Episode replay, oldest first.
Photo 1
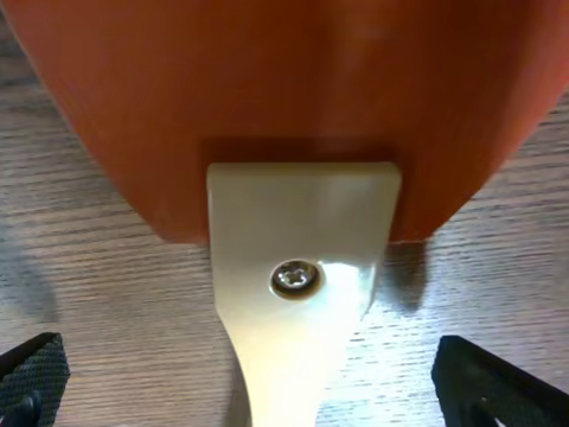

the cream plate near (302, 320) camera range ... 8.5 cm
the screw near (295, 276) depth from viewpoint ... 8.0 cm
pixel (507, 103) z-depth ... 6.9 cm
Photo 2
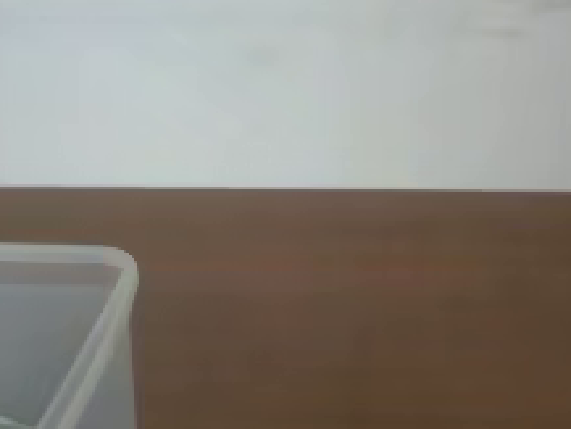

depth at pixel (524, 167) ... 61.2 cm
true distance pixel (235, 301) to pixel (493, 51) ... 24.8 cm
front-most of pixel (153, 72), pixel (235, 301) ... pixel (235, 301)
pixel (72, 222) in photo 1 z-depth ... 8.5 cm
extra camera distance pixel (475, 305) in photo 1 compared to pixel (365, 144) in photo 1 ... 4.1 cm
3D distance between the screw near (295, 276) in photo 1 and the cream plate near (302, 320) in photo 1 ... 1.2 cm
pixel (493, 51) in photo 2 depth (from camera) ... 57.9 cm
